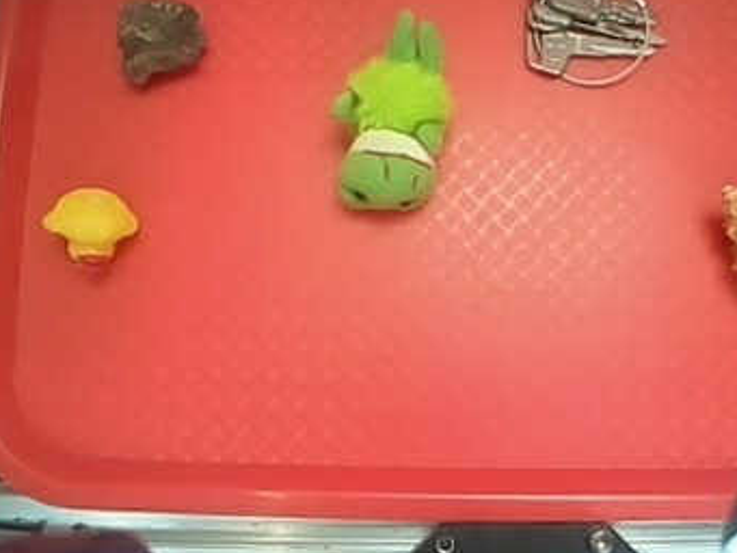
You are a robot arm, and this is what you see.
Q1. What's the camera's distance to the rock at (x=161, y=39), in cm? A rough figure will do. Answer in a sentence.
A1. The rock at (x=161, y=39) has a depth from the camera of 30 centimetres.

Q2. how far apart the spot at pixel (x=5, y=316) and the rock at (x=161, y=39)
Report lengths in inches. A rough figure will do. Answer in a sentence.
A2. distance from the spot at pixel (x=5, y=316) to the rock at (x=161, y=39) is roughly 5 inches

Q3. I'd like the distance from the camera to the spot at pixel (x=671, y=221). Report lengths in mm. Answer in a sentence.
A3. The distance between the lens and the spot at pixel (x=671, y=221) is 284 millimetres.

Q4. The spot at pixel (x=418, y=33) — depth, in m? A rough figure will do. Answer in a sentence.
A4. The distance from the camera to the spot at pixel (x=418, y=33) is 0.28 metres.

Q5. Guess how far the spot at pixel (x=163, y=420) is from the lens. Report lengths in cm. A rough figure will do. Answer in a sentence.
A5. Relative to the camera, the spot at pixel (x=163, y=420) sits at a depth of 30 centimetres.

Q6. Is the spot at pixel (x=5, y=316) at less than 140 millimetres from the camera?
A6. Nope.

